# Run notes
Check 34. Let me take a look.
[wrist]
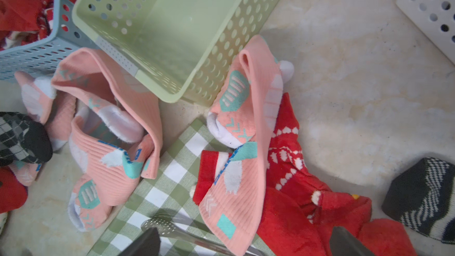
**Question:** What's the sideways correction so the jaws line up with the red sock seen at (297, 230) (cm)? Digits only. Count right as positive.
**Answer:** +4.9

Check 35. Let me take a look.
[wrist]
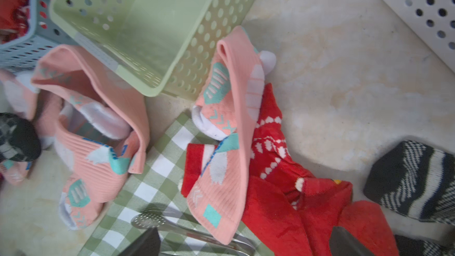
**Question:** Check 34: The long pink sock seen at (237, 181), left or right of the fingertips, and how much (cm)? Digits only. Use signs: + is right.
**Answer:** -1.1

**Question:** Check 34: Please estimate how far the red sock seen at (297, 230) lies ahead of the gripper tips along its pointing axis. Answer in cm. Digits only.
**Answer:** 5.1

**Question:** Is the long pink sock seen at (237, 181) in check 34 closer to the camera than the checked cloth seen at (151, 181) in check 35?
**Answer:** yes

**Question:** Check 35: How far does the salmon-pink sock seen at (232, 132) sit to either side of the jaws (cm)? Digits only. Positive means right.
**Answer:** -1.9

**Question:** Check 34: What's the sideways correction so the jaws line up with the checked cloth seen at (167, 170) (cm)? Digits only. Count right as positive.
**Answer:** -11.1

